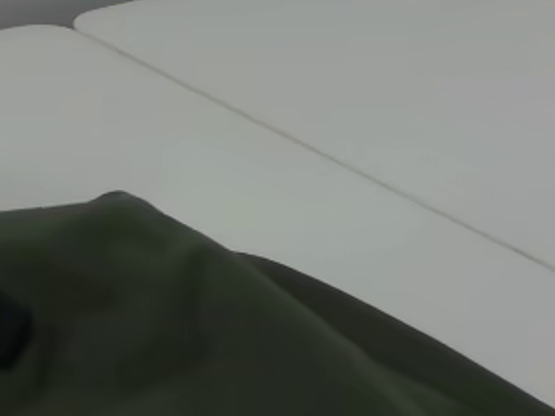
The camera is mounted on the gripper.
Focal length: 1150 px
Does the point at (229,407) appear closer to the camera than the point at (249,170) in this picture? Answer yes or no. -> Yes
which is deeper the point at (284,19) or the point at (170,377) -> The point at (284,19)
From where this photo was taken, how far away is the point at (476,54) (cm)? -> Approximately 72.9 centimeters
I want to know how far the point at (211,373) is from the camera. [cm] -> Approximately 40.8 centimeters
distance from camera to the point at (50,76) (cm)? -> Approximately 70.2 centimeters
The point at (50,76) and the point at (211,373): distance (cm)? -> Approximately 34.6 centimeters
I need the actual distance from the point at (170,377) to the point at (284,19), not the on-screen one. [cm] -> Approximately 44.2 centimeters
